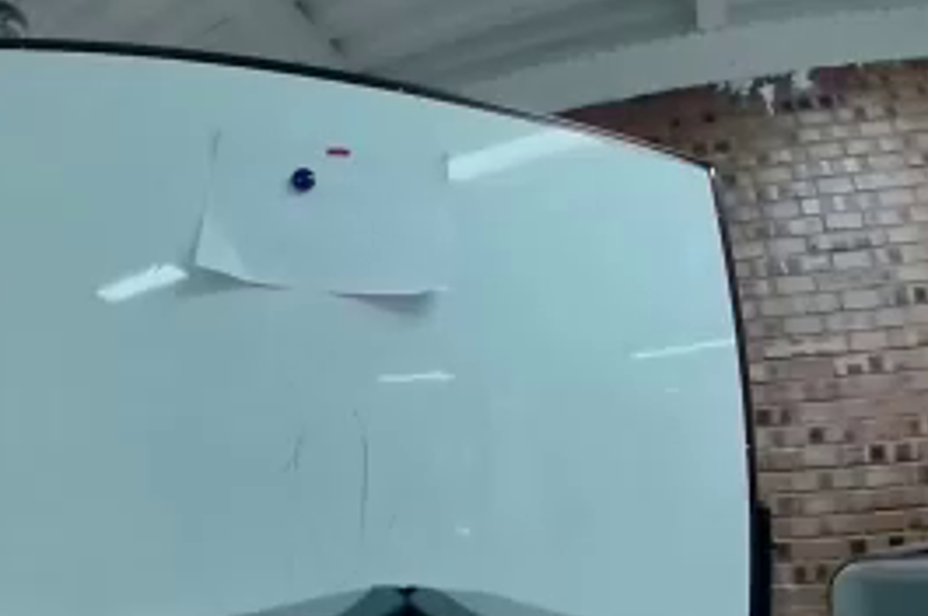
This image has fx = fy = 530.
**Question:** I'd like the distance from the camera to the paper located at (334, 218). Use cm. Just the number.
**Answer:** 61.0

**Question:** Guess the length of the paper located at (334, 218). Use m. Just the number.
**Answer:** 0.292

